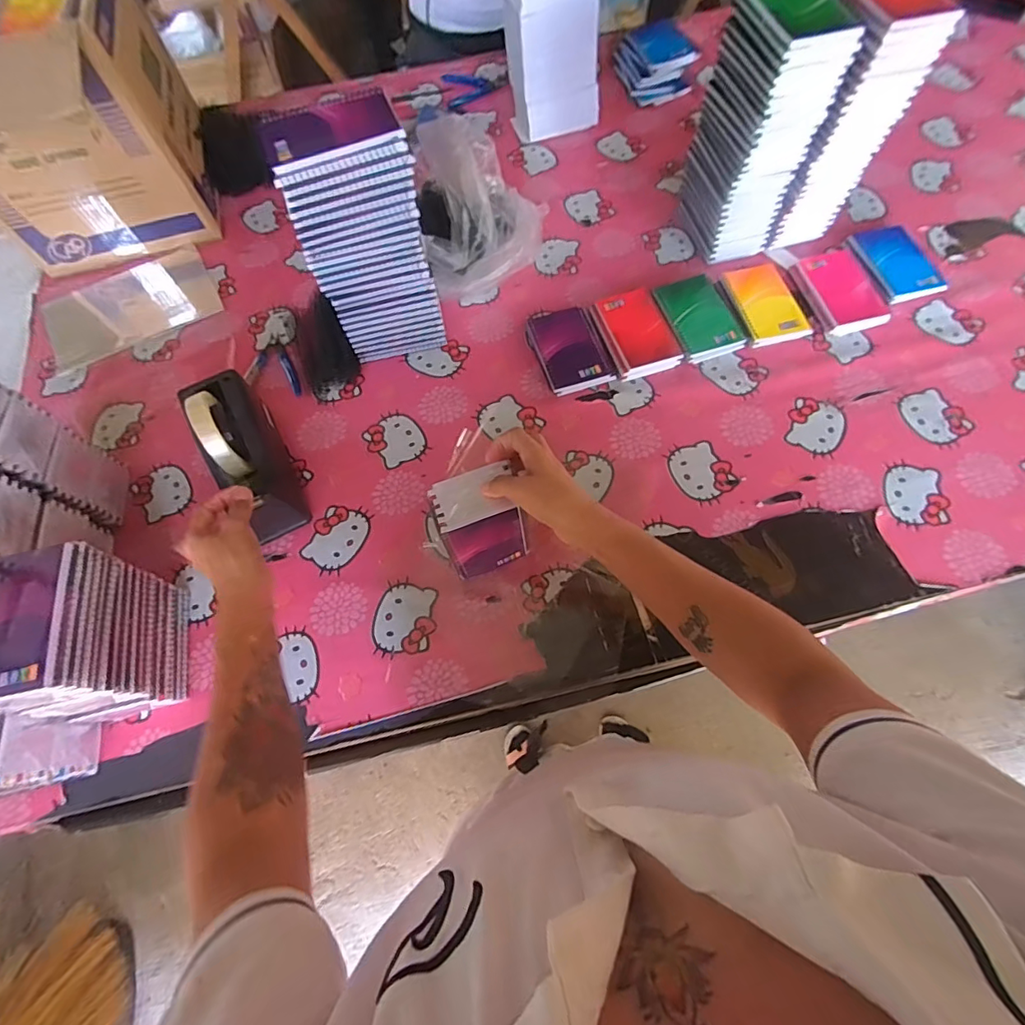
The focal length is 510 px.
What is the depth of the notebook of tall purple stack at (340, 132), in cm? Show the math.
Endpoints: (260, 143), (394, 112)
Actual size ≈ 13.4 cm
Apparent size = √((394 - 260)² + (143 - 112)²) = 138 px
Depth = focal length · actual size / apparent size = 510 · 13.4 / 138 = 49.5 cm
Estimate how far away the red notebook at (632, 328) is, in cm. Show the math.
Endpoints: (619, 294), (657, 373)
Actual size ≈ 12.5 cm
Apparent size = √((657 - 619)² + (373 - 294)²) = 88 px
Depth = focal length · actual size / apparent size = 510 · 12.5 / 88 = 72.4 cm
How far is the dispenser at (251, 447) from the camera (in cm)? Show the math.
Endpoints: (205, 378), (288, 534)
Actual size ≈ 21.5 cm
Apparent size = √((288 - 205)² + (534 - 378)²) = 177 px
Depth = focal length · actual size / apparent size = 510 · 21.5 / 177 = 61.9 cm
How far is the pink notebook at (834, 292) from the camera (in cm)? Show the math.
Endpoints: (816, 255), (864, 330)
Actual size ≈ 13.0 cm
Apparent size = √((864 - 816)² + (330 - 255)²) = 89 px
Depth = focal length · actual size / apparent size = 510 · 13.0 / 89 = 74.5 cm
